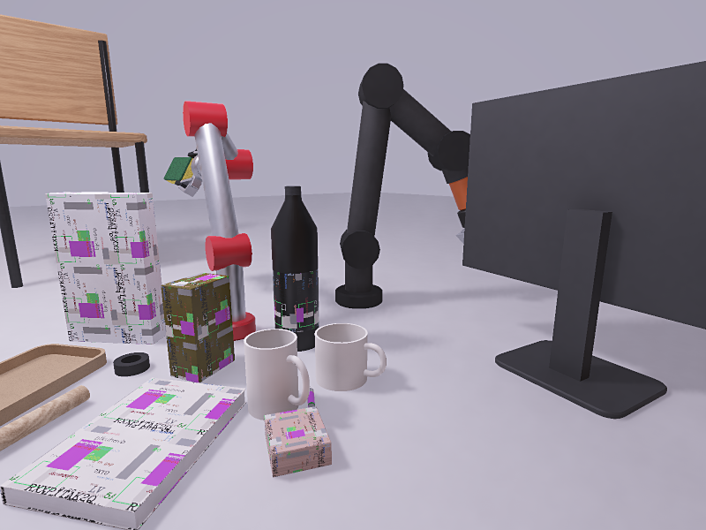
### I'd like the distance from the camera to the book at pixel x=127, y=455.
About 18.5in

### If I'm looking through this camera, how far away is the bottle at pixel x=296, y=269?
About 29.8in

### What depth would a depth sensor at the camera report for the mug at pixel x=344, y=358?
About 25.1in

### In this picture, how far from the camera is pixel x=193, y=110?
About 32.9in

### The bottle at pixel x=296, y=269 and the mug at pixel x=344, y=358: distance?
About 8.0in

